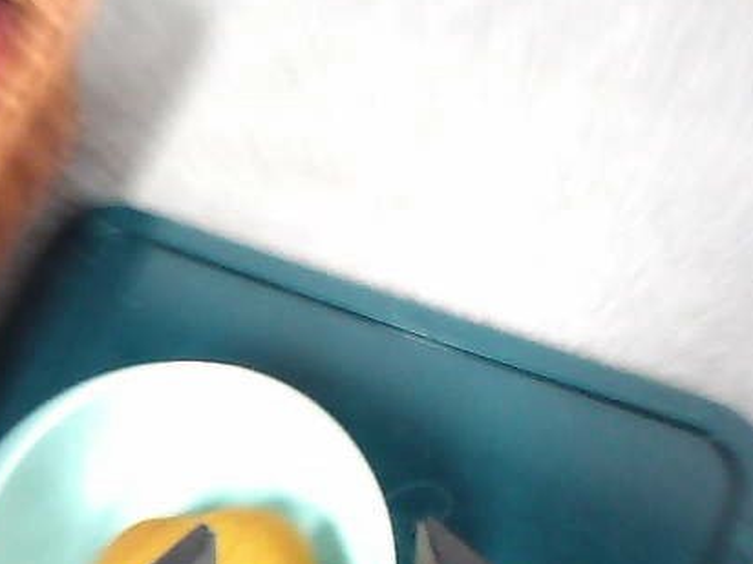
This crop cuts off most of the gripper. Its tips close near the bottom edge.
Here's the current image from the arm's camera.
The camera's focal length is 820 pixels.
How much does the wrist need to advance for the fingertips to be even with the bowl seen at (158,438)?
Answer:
13.1 cm
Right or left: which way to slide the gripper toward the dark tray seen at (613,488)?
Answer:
right
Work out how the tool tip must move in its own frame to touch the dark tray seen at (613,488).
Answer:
9.2 cm right / 5.9 cm down / 11.9 cm forward
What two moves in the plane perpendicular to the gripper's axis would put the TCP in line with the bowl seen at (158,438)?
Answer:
5.0 cm left / 4.8 cm down
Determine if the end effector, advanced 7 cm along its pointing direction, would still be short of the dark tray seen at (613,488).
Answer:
yes
